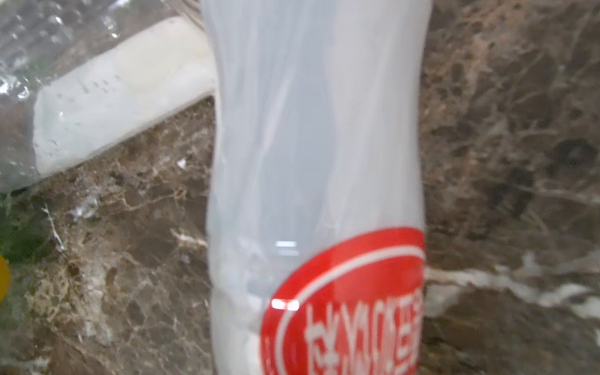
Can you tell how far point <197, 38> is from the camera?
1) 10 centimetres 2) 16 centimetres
1
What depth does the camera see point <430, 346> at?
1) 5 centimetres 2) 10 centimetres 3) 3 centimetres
2
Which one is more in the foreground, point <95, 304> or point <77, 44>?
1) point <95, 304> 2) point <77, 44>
2
